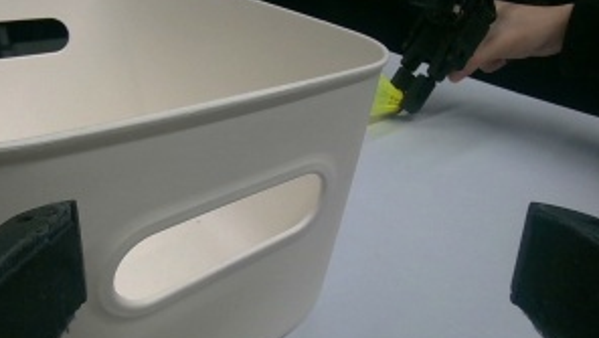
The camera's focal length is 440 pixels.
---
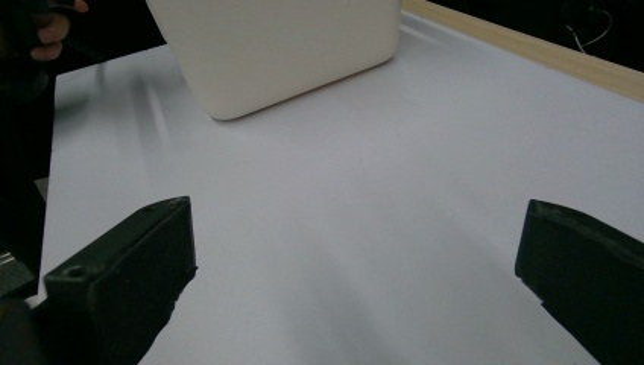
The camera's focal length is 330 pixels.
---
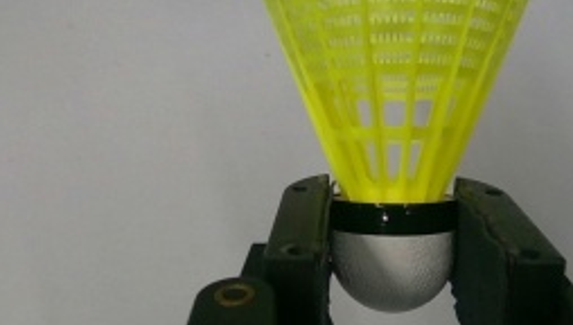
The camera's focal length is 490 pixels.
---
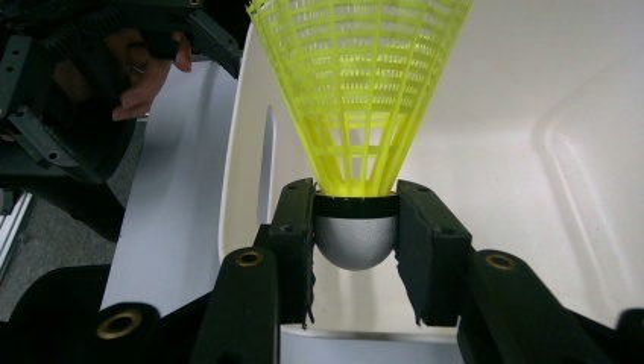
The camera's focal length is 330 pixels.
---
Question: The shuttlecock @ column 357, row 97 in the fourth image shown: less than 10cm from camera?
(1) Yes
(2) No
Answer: 1

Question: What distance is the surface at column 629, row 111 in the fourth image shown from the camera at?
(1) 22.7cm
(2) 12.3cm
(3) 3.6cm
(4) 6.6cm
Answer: 1

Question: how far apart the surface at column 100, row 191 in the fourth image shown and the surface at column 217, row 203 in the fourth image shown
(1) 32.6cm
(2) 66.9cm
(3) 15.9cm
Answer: 3

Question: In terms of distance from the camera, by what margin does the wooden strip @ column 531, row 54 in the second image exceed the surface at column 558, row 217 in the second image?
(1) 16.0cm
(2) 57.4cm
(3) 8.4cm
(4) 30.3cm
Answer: 4

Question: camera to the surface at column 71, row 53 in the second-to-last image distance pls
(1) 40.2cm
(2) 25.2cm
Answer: 2

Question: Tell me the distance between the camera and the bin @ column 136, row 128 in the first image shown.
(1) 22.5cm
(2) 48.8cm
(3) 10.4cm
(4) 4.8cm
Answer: 3

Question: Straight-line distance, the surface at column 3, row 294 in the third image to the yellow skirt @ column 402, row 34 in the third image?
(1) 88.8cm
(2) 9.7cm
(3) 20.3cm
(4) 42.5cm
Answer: 3

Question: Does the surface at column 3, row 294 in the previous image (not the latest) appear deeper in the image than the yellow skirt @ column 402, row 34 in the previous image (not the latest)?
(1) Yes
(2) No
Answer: 1

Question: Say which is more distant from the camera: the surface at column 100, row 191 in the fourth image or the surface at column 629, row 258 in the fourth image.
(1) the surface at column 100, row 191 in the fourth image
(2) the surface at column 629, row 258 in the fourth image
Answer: 1

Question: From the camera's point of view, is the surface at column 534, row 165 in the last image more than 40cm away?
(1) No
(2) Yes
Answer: 1

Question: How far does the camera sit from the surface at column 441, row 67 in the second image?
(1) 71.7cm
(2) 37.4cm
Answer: 2

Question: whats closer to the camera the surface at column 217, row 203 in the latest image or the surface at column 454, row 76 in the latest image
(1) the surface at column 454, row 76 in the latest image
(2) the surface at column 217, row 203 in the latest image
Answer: 1

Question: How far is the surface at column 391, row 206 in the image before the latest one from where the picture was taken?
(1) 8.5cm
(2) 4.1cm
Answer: 1

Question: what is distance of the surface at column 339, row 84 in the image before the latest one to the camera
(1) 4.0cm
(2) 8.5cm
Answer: 2

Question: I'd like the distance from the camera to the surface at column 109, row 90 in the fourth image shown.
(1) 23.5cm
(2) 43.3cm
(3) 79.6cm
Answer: 1

